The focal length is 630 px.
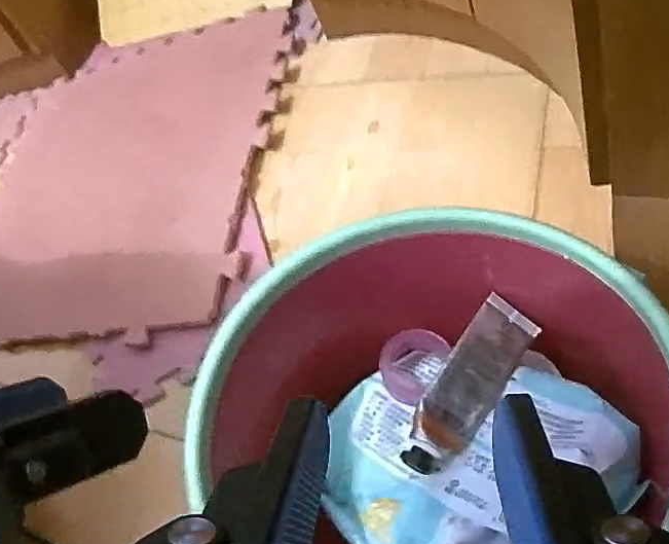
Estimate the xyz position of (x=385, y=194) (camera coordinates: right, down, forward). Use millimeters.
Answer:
(55, -84, 683)

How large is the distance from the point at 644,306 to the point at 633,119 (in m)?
0.170

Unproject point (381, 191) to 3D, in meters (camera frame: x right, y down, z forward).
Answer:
(0.051, -0.087, 0.686)

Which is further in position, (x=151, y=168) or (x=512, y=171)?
(x=151, y=168)

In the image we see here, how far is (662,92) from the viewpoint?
13.39 inches

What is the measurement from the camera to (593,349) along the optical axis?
12.96 inches

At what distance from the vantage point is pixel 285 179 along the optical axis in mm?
751

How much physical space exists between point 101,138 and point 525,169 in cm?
66.5

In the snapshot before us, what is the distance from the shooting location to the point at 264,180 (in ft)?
2.505

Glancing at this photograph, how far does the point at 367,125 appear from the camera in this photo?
2.464 ft

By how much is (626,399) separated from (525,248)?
10.2 centimetres

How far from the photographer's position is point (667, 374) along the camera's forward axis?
24.7 centimetres

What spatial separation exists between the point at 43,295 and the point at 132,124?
301 mm

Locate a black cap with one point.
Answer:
(420, 459)

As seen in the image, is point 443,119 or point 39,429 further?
point 443,119

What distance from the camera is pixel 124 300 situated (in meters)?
0.730

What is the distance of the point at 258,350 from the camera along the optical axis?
34.2 centimetres

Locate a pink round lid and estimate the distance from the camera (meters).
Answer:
[408, 362], 0.377 meters

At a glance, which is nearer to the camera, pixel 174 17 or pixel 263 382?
pixel 263 382
